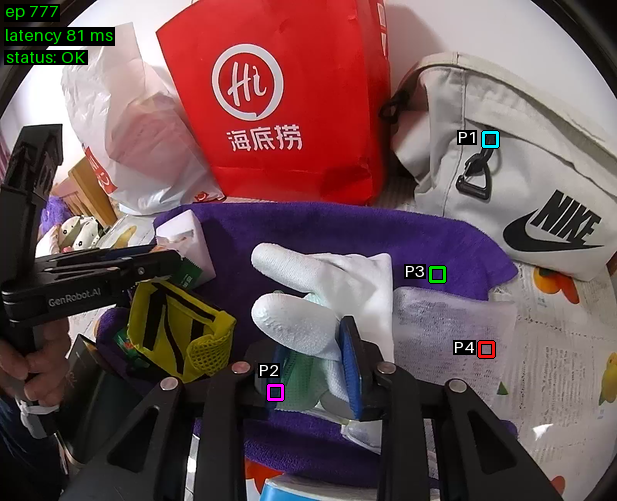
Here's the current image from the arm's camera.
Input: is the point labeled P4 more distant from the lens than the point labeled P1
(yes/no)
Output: No.
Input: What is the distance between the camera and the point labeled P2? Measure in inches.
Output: 2.8 in.
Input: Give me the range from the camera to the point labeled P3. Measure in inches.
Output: 7.0 in.
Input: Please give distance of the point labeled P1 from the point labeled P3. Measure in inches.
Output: 5.0 in.
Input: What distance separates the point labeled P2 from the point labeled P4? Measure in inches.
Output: 4.2 in.
